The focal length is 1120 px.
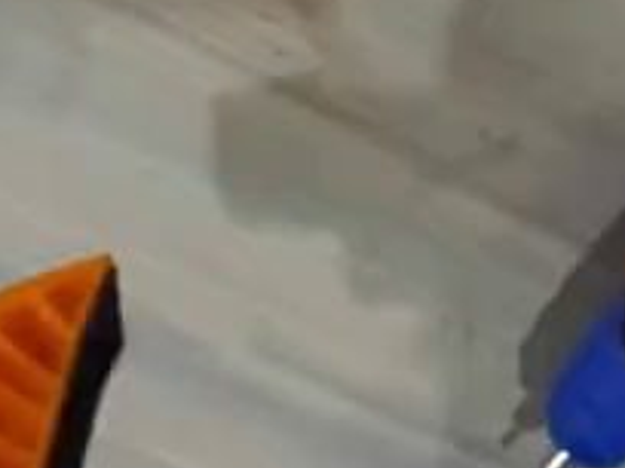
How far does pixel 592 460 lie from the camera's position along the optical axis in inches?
14.97

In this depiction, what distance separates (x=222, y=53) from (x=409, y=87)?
64 mm

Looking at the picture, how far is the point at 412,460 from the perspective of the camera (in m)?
0.428

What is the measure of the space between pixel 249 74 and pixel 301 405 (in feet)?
0.416

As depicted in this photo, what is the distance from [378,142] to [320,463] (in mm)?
129

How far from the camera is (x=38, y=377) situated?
179 millimetres

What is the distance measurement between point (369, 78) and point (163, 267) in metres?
0.101

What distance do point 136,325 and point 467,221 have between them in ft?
0.414

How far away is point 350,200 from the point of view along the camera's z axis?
394 mm

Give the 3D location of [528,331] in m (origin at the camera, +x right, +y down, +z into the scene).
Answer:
(0.079, 0.036, 0.408)

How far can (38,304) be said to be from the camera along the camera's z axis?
187mm

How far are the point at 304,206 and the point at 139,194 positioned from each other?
0.191 feet

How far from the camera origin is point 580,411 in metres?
0.373

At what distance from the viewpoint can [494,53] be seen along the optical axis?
1.230 ft

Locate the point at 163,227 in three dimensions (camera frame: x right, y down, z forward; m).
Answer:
(-0.053, -0.002, 0.400)

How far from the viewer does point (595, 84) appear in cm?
37.7

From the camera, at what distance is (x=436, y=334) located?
16.14 inches

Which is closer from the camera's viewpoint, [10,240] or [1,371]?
[1,371]

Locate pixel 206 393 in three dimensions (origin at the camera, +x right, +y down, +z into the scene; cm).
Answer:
(-3.9, 6.0, 42.1)
